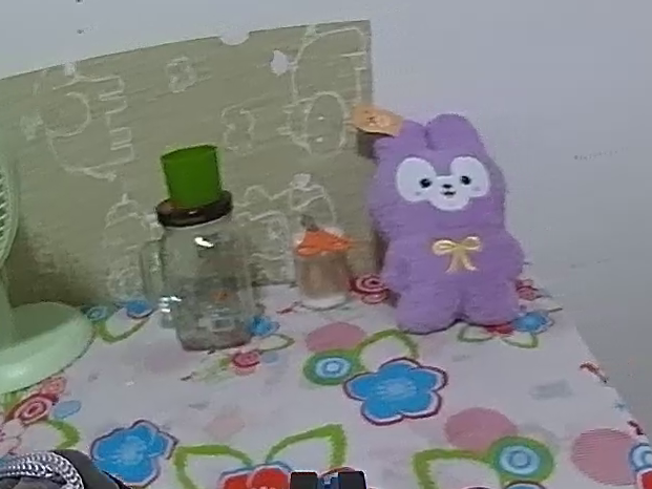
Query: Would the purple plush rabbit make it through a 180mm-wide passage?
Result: Yes.
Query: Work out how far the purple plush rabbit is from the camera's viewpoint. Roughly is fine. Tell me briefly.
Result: In this image, the depth of the purple plush rabbit is roughly 586mm.
